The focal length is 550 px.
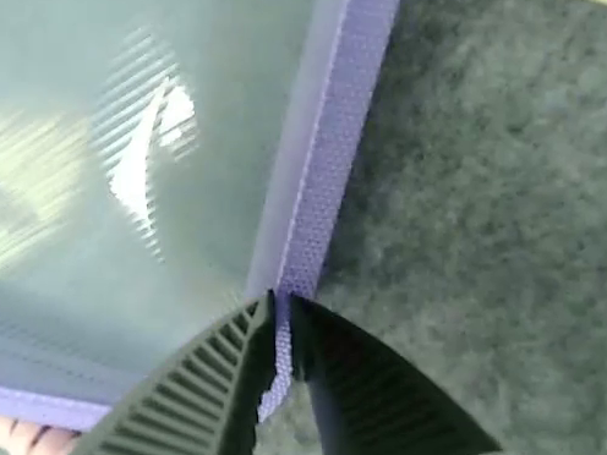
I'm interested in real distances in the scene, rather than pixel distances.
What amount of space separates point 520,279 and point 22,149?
123mm

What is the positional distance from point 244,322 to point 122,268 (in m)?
0.040

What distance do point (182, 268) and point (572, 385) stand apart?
0.097 meters

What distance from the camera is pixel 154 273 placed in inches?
5.47

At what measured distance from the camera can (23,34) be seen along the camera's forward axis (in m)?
0.131

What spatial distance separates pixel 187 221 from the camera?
135mm

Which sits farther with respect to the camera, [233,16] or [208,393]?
[233,16]

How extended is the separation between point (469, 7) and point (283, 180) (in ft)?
0.177

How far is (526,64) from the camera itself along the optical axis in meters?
0.115

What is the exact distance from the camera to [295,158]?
120 millimetres

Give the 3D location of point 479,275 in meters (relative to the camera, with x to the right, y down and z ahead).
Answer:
(0.040, 0.011, 0.126)

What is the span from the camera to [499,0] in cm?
11.4

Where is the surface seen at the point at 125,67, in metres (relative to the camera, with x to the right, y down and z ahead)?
(-0.041, -0.037, 0.129)

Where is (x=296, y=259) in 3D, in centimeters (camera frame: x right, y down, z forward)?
(-0.1, 0.7, 12.2)

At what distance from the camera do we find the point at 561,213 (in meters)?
0.121

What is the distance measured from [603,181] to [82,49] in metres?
0.121

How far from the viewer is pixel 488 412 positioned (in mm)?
133

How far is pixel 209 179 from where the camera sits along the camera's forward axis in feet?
0.432

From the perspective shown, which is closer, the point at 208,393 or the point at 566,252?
the point at 208,393

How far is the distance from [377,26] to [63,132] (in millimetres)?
79
